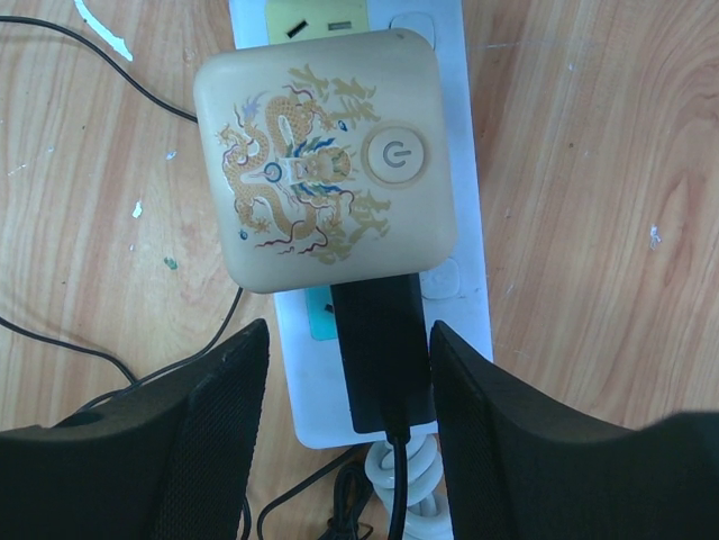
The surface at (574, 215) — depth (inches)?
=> 8.0 inches
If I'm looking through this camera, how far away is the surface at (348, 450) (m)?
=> 0.217 metres
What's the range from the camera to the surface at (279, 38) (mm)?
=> 158 millimetres
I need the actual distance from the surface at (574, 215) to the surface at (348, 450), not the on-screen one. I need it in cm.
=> 14.3 centimetres
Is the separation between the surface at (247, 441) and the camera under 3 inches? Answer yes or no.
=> no
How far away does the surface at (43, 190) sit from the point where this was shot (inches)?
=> 7.7 inches
